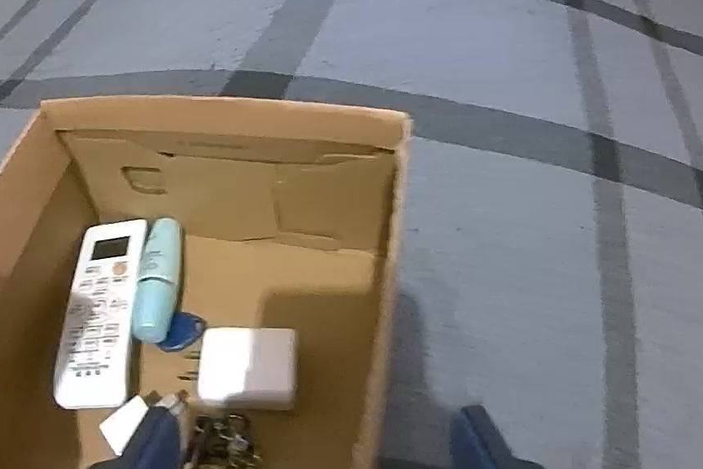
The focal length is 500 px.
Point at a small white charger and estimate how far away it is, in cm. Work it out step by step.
Position in the image: (247, 367)
Edges: (199, 367), (295, 369)
Span in the image = √((295 - 199)² + (369 - 367)²) = 96 px
Physical span ≈ 5.1 cm
Distance = focal length × physical span / span in the image = 500 × 5.1 / 96 = 26.6 cm
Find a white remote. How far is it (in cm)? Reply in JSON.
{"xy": [89, 379], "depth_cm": 25.8}
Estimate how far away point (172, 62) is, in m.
0.445
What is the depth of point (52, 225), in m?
0.280
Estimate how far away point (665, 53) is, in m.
0.458
